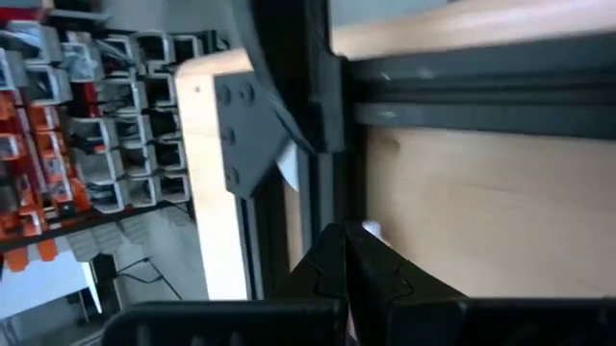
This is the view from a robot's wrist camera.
[request] depth from camera for the point at (x=100, y=278)
Give it in centimetres. Round it. Answer in JSON.
[reply] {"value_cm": 330}
[request] How far does the point at (x=105, y=62) sit from the point at (x=459, y=111), in centimetres? Round it. Answer in JSON.
[reply] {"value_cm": 164}
[request] I need the actual distance from the point at (x=100, y=278) to the point at (x=539, y=199), not the on-screen one. Give it in centimetres. Round it. Answer in JSON.
[reply] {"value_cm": 411}
[request] depth from camera for the point at (x=539, y=199)
Give it in centimetres. Round it. Answer in JSON.
[reply] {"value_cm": 9}
[request] how far between the point at (x=3, y=170) and the point at (x=470, y=67)
Give it in centimetres. Round it. Answer in JSON.
[reply] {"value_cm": 175}
